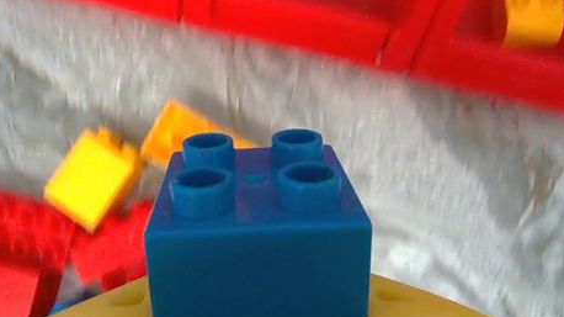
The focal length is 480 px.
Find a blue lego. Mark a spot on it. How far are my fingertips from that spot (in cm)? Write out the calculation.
Where the fingertips would meet: pixel (259, 300), depth ≈ 9.3 cm
Blue lego: pixel (259, 237), depth ≈ 6.8 cm
Ahead = object depth - fingertip depth = 6.8 - 9.3 = -2.5 cm
Right of the fingertips ≈ 0.0 cm
Down from the fingertips ≈ -1.9 cm
Distance = sqrt(ahead^2 + right^2 + down^2) = sqrt((-2.5)^2 + 0.0^2 + (-1.9)^2) = 3.1 cm
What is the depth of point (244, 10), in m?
0.243
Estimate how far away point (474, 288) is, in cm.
26.3
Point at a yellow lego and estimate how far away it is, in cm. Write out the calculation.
Location: (100, 172)
Edge pixels: (69, 216), (122, 142)
Size in pixels = sqrt((122 - 69)^2 + (216 - 142)^2) = 91 px
Actual size ≈ 4.5 cm
Depth = focal length * actual size / size in pixels = 480 * 4.5 / 91 = 23.7 cm
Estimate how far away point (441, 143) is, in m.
0.275
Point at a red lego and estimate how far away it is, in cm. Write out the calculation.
Location: (19, 228)
Edge pixels: (7, 258), (23, 197)
Size in pixels = sqrt((23 - 7)^2 + (258 - 197)^2) = 63 px
Actual size ≈ 3.2 cm
Depth = focal length * actual size / size in pixels = 480 * 3.2 / 63 = 24.4 cm
